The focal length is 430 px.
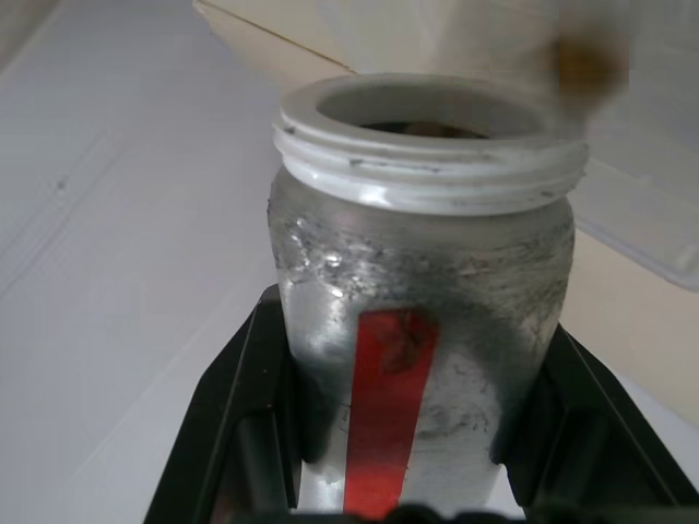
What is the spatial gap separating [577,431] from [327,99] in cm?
6.2

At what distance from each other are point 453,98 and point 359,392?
0.157 ft

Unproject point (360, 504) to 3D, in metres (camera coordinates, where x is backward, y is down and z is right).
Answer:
(-0.075, 0.042, 0.002)

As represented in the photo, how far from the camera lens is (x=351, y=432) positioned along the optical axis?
65 mm

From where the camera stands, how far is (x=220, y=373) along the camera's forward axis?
6.5 cm

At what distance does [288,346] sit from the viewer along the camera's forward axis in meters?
0.069

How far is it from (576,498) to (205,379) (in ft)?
0.193

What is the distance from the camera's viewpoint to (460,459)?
69mm

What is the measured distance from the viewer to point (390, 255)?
0.054 meters

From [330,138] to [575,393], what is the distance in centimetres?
5.1

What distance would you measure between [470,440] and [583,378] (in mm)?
20

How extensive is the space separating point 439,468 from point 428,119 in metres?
0.057

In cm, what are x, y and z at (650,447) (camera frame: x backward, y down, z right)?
(-5.8, 2.5, 4.1)

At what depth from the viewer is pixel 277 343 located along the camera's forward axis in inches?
2.73

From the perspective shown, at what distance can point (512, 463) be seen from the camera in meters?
0.074

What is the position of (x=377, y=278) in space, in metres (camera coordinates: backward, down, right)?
(-0.055, 0.002, 0.003)

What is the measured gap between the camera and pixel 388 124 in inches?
2.77

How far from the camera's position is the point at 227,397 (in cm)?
6.1
